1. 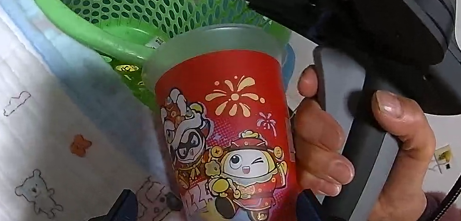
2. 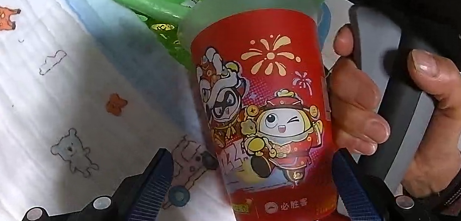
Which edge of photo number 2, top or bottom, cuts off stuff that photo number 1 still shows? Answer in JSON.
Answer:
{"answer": "top"}
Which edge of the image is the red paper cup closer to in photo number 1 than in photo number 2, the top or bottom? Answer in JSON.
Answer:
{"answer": "bottom"}
